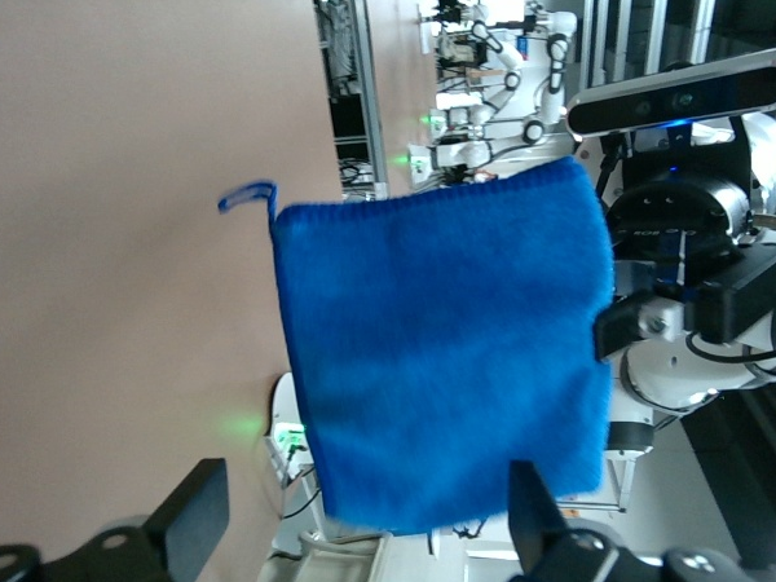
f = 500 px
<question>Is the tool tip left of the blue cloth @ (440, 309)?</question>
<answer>Yep.</answer>
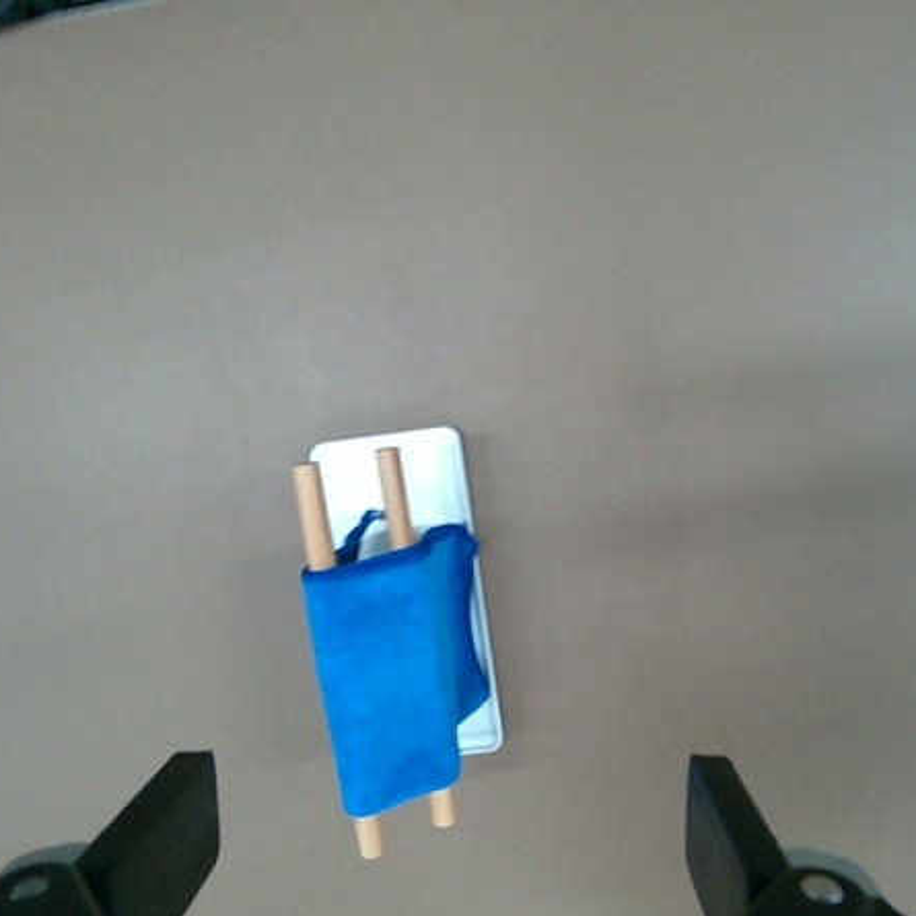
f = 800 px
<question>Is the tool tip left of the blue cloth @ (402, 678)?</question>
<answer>Nope.</answer>
